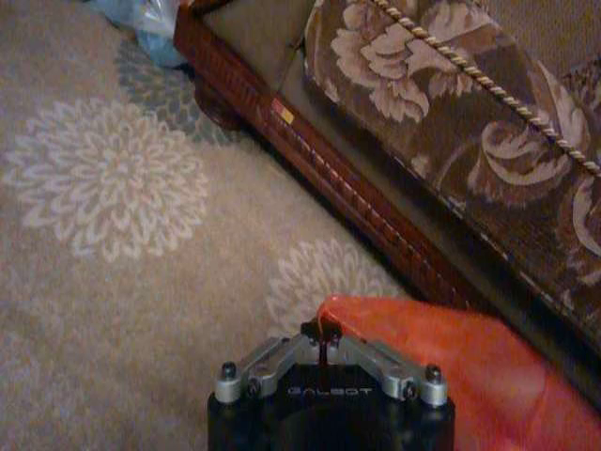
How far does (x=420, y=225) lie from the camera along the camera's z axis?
69.4 cm

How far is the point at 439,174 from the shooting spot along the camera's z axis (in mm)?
545

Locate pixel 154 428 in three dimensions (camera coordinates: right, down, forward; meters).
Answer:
(-0.204, 0.202, 0.410)

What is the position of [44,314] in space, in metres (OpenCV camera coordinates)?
(-0.353, 0.087, 0.412)

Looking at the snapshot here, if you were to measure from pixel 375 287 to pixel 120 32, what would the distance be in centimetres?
83.7

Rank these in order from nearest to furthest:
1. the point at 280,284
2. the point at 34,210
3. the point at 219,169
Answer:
1. the point at 34,210
2. the point at 280,284
3. the point at 219,169

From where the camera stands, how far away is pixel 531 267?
541 mm

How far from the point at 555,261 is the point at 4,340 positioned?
32.30 inches

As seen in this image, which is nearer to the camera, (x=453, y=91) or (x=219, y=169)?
(x=453, y=91)

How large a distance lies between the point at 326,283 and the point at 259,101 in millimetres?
351

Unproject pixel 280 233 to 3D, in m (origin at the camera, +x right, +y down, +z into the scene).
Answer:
(-0.058, 0.008, 0.717)

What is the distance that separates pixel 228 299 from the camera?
1.849ft

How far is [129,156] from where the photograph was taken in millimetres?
614

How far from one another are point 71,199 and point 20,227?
76 mm

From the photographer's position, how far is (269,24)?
63.5 centimetres

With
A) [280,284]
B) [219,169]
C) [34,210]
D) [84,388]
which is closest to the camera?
[84,388]

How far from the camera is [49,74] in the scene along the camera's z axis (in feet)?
2.019

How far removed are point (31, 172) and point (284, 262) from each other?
457 millimetres

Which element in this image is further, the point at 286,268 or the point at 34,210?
the point at 286,268

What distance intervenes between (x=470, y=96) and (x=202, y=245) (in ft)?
1.686

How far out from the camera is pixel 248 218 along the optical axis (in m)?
0.691

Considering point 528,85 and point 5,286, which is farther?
point 528,85

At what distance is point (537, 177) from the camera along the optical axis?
502 millimetres
